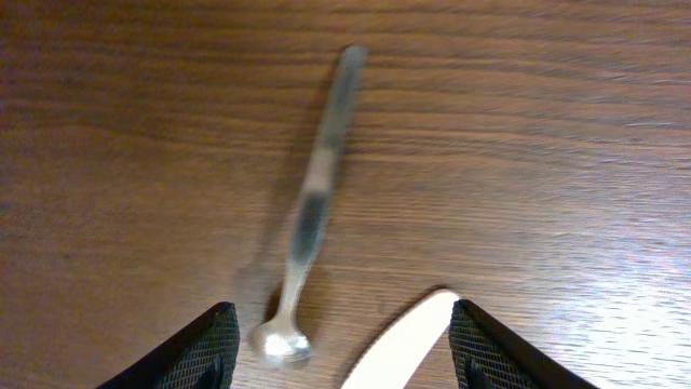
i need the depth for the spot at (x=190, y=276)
0.155 metres

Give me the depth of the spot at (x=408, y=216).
0.136 metres

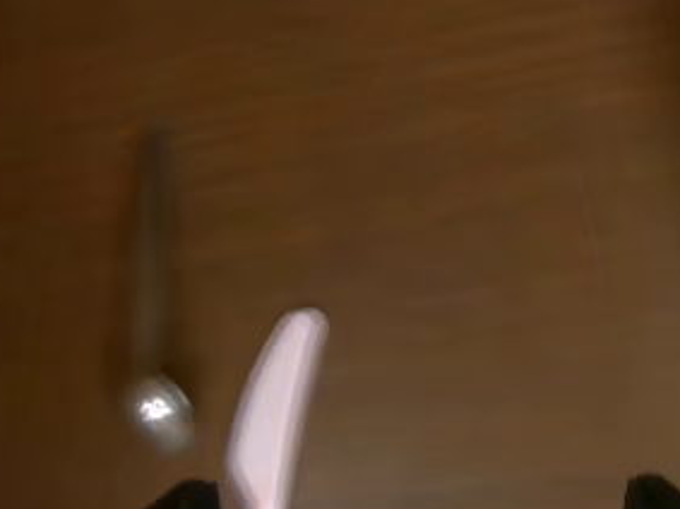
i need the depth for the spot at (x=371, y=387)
0.301 metres

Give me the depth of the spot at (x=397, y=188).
0.285 metres

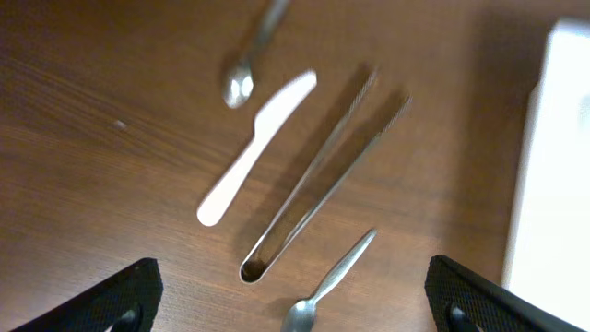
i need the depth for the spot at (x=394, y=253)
0.282 metres

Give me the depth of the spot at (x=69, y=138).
0.297 metres

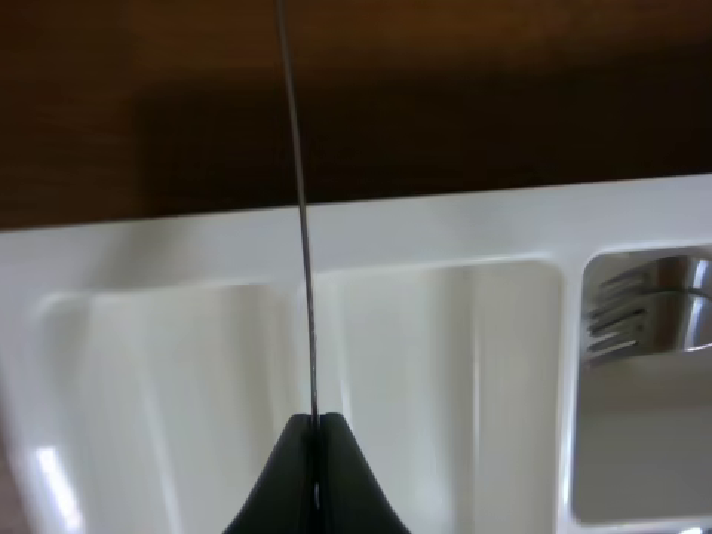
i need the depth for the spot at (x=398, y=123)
0.180 metres

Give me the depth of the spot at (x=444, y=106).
0.180 metres

